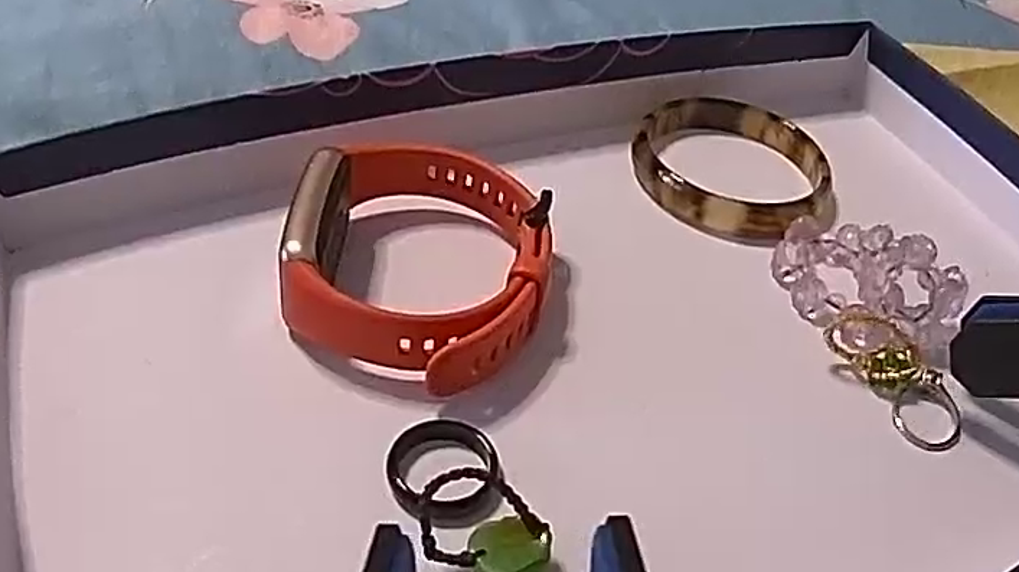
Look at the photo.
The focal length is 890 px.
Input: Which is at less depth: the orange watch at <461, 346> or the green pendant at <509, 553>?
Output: The green pendant
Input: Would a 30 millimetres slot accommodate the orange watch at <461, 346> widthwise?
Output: No
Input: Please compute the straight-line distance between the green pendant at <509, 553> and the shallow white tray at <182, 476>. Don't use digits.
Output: Seventy millimetres
